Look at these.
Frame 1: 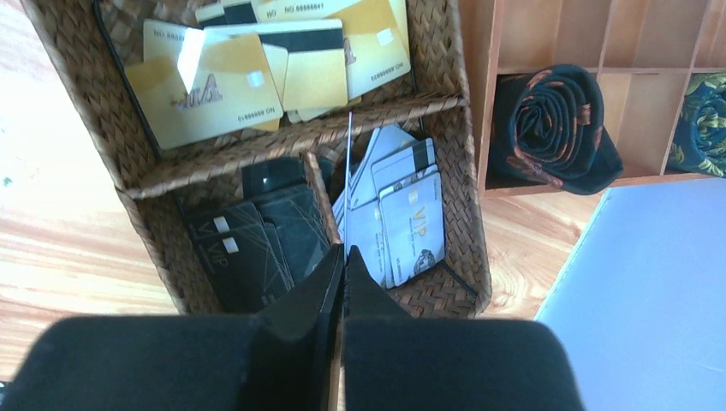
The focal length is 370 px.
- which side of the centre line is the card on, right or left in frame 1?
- Left.
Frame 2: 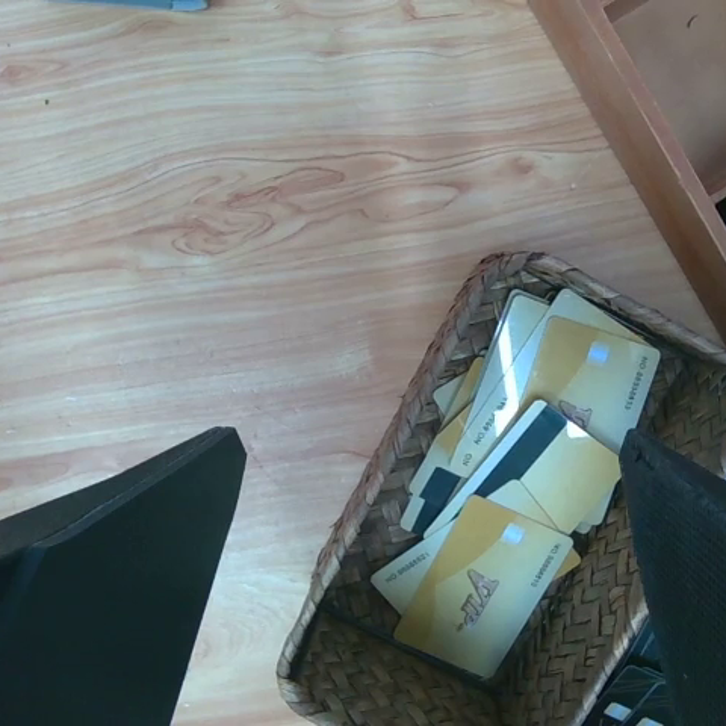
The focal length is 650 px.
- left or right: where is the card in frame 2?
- Right.
